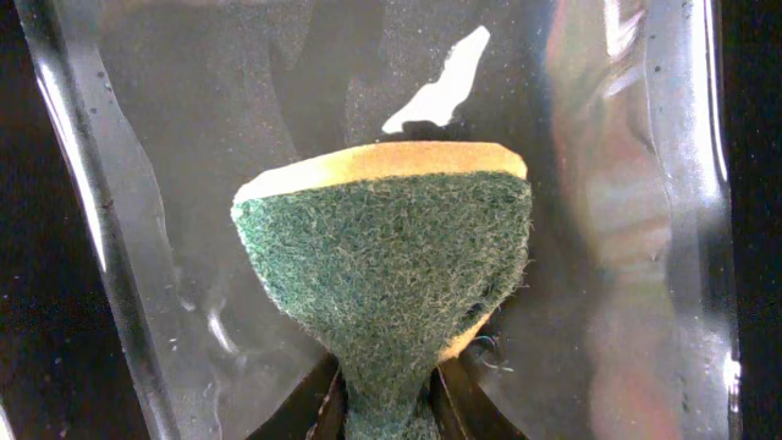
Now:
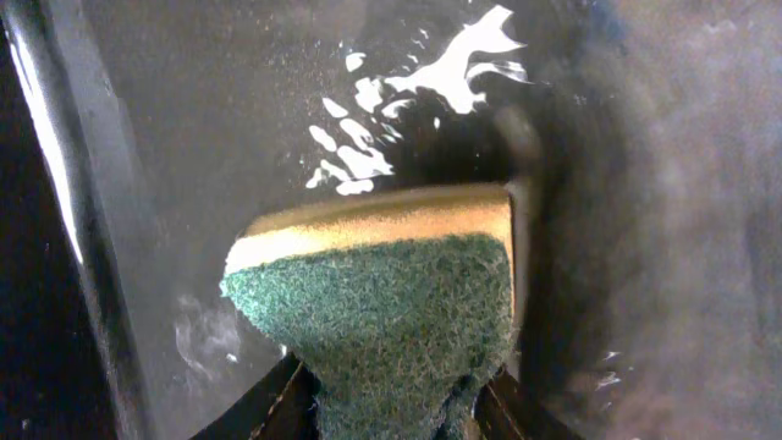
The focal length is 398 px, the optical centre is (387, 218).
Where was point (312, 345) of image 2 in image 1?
moved
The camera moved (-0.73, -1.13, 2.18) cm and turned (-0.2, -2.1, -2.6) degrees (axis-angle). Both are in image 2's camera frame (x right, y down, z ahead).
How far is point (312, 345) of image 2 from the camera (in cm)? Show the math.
Same point in image 1: it moved, so can't triangulate
Depth ≈ 7.4 cm
